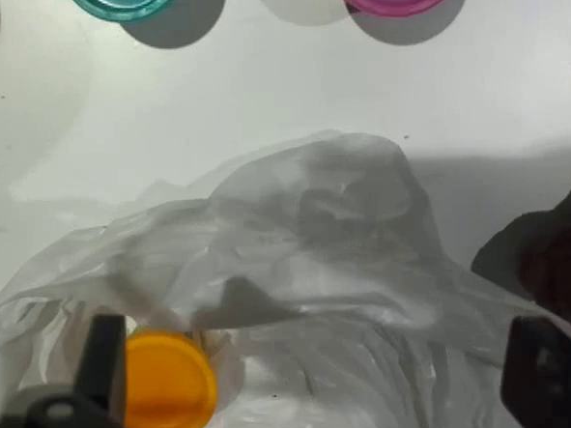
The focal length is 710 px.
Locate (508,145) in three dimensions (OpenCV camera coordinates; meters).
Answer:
(0.098, -0.030, 0.337)

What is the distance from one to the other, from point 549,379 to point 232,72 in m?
0.213

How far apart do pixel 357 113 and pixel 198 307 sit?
123mm

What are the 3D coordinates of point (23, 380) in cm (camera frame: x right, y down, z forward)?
(-10.2, 6.5, 26.3)

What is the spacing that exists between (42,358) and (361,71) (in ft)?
0.609

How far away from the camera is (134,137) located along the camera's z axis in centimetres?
32.5

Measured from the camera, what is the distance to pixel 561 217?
345 millimetres

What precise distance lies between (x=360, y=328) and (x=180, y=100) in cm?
13.7

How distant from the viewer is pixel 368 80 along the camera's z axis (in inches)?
12.87

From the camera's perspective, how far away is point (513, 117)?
1.096 ft

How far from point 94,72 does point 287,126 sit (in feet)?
0.301

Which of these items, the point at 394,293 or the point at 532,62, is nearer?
the point at 394,293

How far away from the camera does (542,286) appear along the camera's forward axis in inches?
12.38

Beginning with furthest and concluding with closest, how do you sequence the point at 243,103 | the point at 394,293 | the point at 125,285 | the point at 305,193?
1. the point at 243,103
2. the point at 305,193
3. the point at 394,293
4. the point at 125,285

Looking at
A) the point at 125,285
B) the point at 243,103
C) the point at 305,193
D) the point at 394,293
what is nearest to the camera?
the point at 125,285

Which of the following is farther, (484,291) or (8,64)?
(8,64)

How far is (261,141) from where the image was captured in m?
0.329

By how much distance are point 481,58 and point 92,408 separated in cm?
26.4

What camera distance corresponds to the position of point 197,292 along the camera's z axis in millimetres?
263

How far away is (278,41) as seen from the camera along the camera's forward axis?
0.321 metres

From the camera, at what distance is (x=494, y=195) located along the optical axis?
1.118 feet

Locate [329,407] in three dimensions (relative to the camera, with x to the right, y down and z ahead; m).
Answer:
(0.021, 0.096, 0.355)

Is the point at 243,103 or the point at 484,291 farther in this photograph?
the point at 243,103
